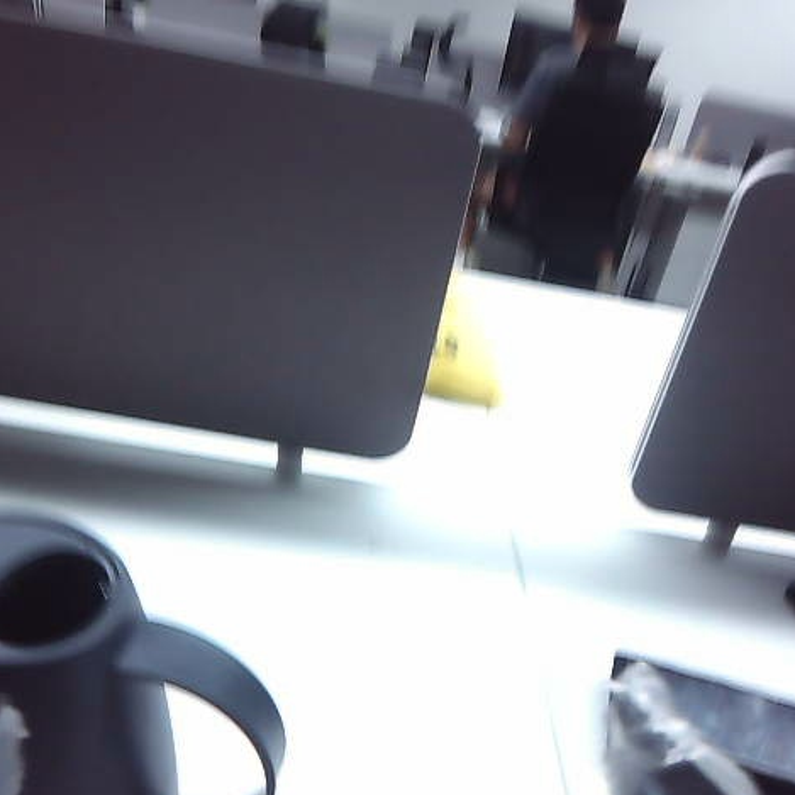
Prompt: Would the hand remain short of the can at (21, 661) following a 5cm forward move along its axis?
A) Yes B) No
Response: A

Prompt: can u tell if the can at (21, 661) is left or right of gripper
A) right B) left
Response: B

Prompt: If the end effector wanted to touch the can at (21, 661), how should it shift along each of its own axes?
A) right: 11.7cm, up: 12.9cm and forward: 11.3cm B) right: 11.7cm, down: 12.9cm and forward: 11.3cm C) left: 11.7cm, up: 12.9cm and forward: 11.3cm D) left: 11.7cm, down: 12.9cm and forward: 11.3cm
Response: D

